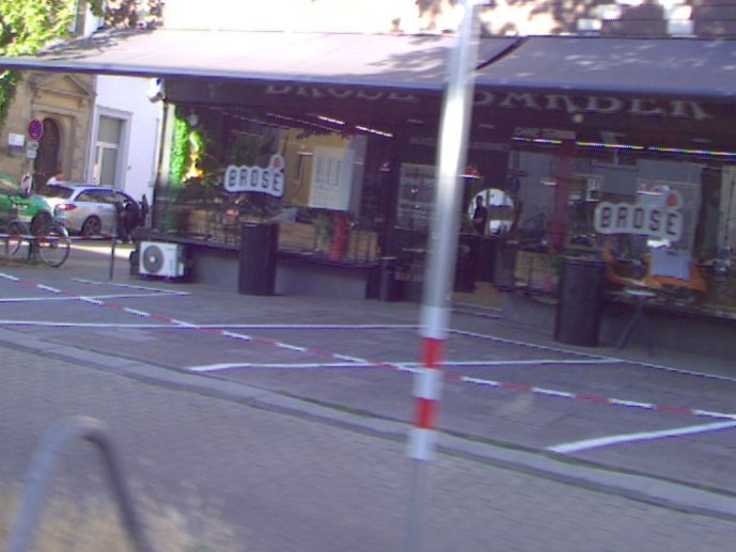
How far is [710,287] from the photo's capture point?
13.4m

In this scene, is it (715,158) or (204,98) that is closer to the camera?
(204,98)

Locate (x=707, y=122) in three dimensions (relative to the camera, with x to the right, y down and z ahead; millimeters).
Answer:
(3950, -1742, 12632)

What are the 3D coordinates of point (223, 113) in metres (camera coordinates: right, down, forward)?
(-2.44, -2.62, 17.50)

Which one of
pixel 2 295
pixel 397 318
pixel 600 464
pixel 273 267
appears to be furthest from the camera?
pixel 273 267

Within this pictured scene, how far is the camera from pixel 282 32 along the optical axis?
13.7 metres

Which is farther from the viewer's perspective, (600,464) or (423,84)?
(423,84)

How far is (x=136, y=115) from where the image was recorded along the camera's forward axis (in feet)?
112

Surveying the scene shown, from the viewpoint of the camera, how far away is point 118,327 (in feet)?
33.6

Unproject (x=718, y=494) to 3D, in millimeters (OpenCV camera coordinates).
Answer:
(2086, 1259, 6556)

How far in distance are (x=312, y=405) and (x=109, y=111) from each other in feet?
89.1

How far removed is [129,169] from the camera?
3427 centimetres

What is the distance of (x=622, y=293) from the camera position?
45.8 ft

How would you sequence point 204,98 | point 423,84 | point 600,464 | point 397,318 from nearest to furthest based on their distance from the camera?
1. point 600,464
2. point 423,84
3. point 397,318
4. point 204,98

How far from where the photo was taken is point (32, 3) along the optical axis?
13.1 meters

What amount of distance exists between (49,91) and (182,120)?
1543 centimetres

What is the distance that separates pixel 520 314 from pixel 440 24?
3.84 m

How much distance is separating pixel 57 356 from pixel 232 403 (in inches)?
70.3

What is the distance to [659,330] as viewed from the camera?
13404 mm

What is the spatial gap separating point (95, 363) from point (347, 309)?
19.3 ft

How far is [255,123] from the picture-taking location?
18.6 meters

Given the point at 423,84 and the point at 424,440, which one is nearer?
the point at 424,440

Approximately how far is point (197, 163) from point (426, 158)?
395 centimetres
